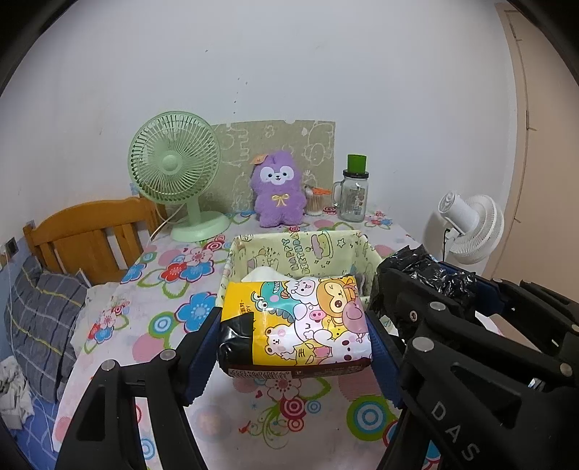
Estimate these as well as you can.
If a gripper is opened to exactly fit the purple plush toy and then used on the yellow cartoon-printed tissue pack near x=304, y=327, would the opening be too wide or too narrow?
too wide
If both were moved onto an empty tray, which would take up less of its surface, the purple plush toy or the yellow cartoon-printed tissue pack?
the yellow cartoon-printed tissue pack
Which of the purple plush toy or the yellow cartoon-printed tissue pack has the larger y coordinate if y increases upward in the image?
the purple plush toy
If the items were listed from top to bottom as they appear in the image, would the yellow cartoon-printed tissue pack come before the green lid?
no
